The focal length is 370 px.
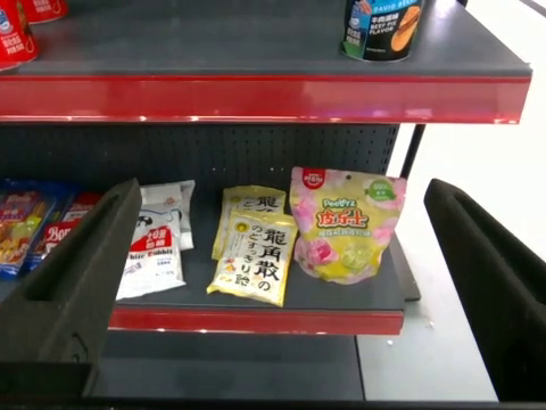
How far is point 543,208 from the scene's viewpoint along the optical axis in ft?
5.265

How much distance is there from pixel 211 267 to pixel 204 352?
0.448 m

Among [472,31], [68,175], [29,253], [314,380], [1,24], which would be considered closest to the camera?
[1,24]

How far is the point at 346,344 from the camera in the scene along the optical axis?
3.526 feet

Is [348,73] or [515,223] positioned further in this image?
[515,223]

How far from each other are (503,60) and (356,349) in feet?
2.937

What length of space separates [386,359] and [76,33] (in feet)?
3.657

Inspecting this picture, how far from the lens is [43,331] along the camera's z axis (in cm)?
6.8

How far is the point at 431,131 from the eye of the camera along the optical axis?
6.412 feet

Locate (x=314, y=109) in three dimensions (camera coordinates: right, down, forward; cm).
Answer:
(3.7, -8.4, 33.5)

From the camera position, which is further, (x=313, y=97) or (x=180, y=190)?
(x=180, y=190)

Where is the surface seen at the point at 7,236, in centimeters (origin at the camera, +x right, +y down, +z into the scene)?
(-51.0, 6.0, 69.0)

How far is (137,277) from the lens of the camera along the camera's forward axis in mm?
649

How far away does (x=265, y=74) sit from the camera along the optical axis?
32.3cm

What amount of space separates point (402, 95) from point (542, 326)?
29.1cm

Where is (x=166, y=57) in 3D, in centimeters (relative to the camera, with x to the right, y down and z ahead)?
(-9.9, -13.7, 34.4)

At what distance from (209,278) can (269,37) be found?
1.427 feet

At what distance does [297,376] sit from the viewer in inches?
39.52

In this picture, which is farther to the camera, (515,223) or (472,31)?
(515,223)

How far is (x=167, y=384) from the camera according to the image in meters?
0.959

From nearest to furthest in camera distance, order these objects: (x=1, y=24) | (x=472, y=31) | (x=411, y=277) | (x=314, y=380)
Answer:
(x=1, y=24), (x=472, y=31), (x=314, y=380), (x=411, y=277)

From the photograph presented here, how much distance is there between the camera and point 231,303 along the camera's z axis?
637 mm

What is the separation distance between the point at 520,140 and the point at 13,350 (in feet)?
7.430
